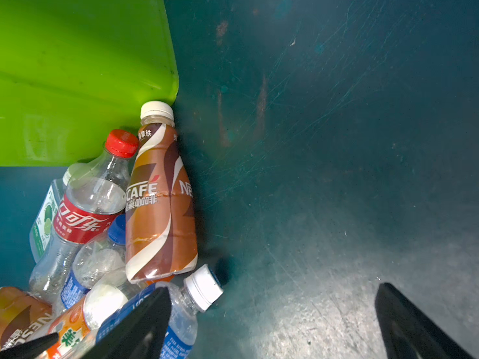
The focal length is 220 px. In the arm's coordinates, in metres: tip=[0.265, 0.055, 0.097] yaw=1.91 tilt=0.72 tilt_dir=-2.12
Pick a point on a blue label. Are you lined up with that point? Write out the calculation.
Blue label: at (73, 291)
Spot straight below the gripper: (317, 248)
Error right in the picture: about -0.259 m
Error up in the picture: about -0.061 m
Picture right, in the arm's axes = (cos(yaw), sin(yaw)) = (cos(1.91), sin(1.91)) = (-0.333, 0.943)
Picture up, in the arm's axes = (-sin(yaw), cos(yaw)) = (-0.943, -0.333)
Move = error right * picture right + error up * picture up = -0.259 * (-0.333, 0.943) + (-0.061) * (-0.943, -0.333) = (0.144, -0.224) m
New position = tip + move = (0.265, 0.055) + (0.144, -0.224) = (0.409, -0.169) m
Length of the move = sqrt(0.144^2 + (-0.224)^2) = 0.266 m
Lined up (within 0.02 m)? 0.266 >= 0.02, so no
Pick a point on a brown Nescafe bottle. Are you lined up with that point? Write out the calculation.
Brown Nescafe bottle: at (162, 250)
Spot straight below the gripper: (317, 248)
Error right in the picture: about -0.112 m
Error up in the picture: about -0.003 m
Picture right, in the arm's axes = (cos(yaw), sin(yaw)) = (cos(1.91), sin(1.91)) = (-0.333, 0.943)
Picture up, in the arm's axes = (-sin(yaw), cos(yaw)) = (-0.943, -0.333)
Move = error right * picture right + error up * picture up = -0.112 * (-0.333, 0.943) + (-0.003) * (-0.943, -0.333) = (0.040, -0.105) m
New position = tip + move = (0.265, 0.055) + (0.040, -0.105) = (0.305, -0.050) m
Length of the move = sqrt(0.040^2 + (-0.105)^2) = 0.112 m
Lined up (within 0.02 m)? 0.112 >= 0.02, so no
